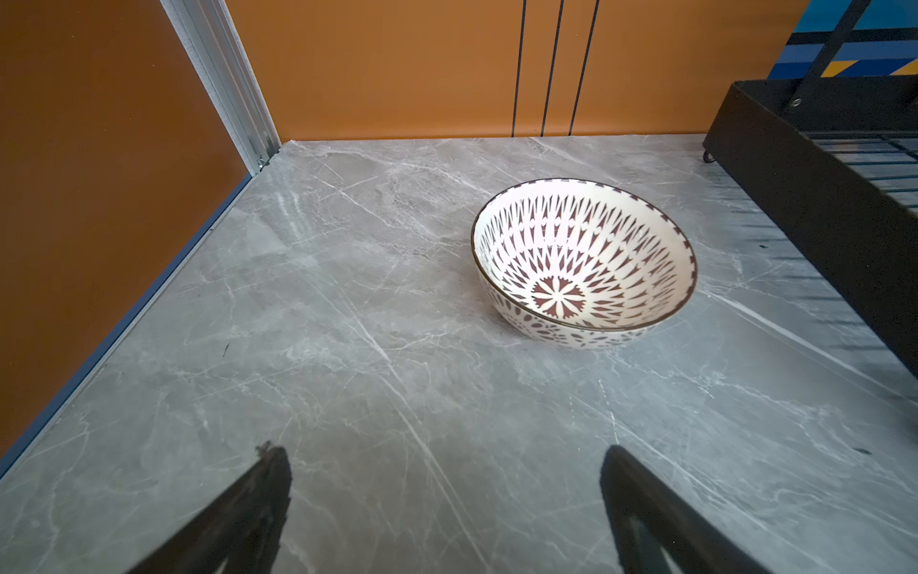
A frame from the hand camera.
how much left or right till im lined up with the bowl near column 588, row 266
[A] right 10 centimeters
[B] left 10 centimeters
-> [A]
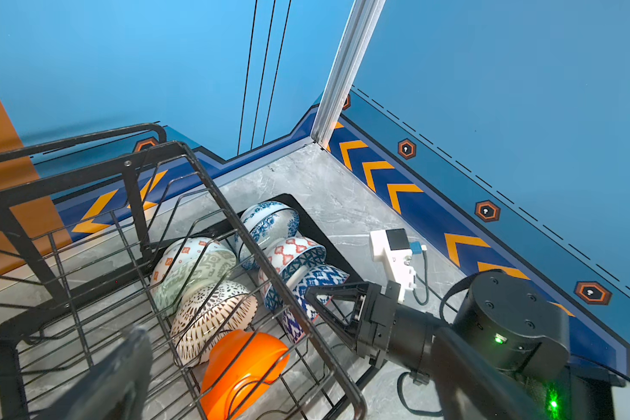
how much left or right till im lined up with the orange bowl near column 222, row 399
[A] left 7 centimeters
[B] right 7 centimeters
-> [A]
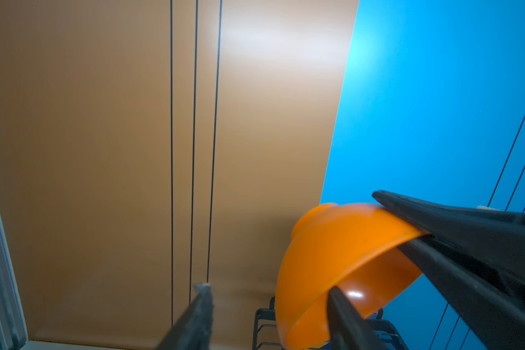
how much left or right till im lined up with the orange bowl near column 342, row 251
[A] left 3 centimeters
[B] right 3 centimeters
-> [B]
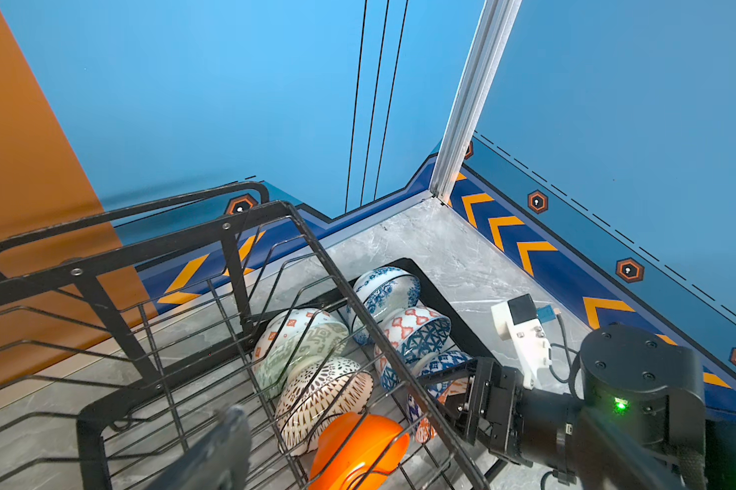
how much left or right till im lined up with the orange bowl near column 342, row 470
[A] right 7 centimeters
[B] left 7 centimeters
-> [B]
